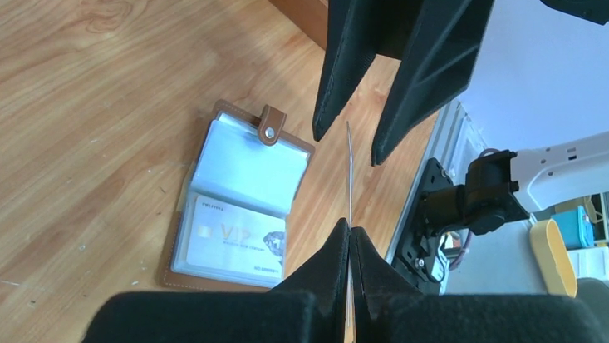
The distance between the lens and the pale VIP card is 11.7 inches.
As the crow flies, the pale VIP card located at x=238, y=236 to the card holder located at x=270, y=121 is 4.0 inches.
The true width of the pale VIP card is 2.0 inches.
